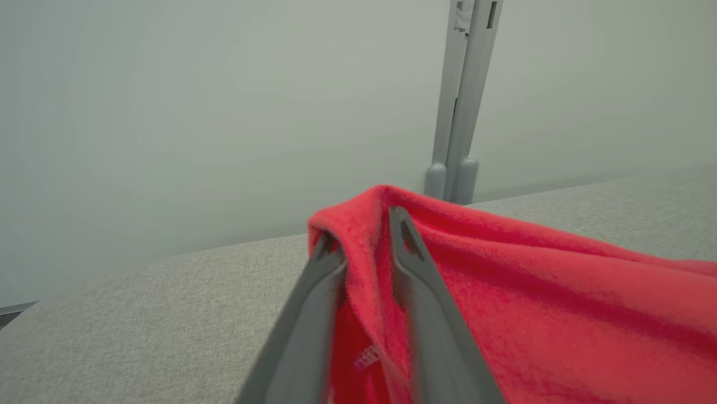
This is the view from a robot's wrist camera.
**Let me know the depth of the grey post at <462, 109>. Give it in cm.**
50.6 centimeters

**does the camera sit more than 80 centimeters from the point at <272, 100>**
no

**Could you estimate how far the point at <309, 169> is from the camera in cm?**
51.7 centimeters

